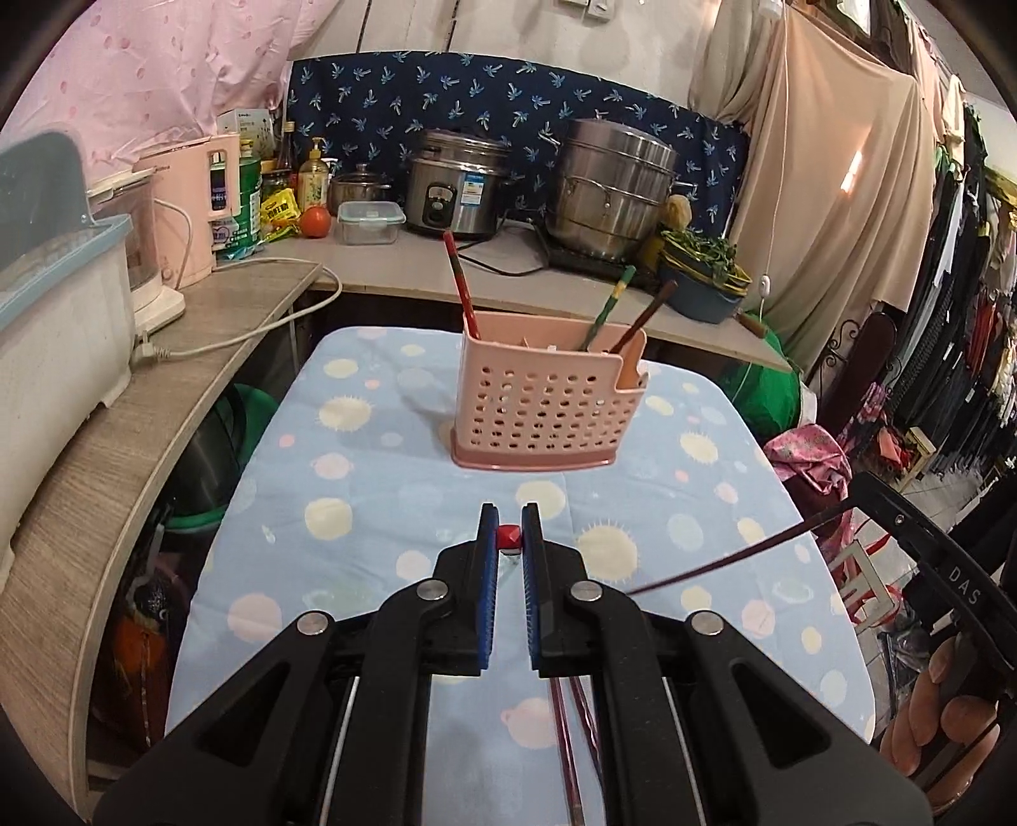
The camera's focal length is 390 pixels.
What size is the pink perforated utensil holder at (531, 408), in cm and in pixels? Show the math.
Actual size ≈ 15.7 cm
Edges: (543, 470), (557, 318)
Apparent size = √((557 − 543)² + (470 − 318)²) = 153 px
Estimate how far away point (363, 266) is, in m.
0.662
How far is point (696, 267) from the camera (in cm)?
73.0
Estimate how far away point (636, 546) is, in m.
0.350
